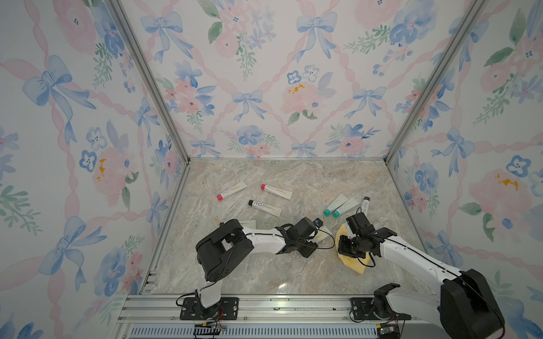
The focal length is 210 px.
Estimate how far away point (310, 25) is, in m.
0.77
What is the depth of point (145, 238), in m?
0.88
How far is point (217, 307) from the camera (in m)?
0.66
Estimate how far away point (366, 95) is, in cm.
97.1
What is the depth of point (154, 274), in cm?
85.0
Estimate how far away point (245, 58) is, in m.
0.85
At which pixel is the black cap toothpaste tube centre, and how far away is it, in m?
(274, 210), 1.020 m
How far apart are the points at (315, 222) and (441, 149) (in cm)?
61.6
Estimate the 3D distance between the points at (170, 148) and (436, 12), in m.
1.24
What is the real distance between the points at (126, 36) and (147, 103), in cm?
24.5
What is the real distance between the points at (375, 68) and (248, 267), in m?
0.97
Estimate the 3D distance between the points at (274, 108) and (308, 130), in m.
0.22
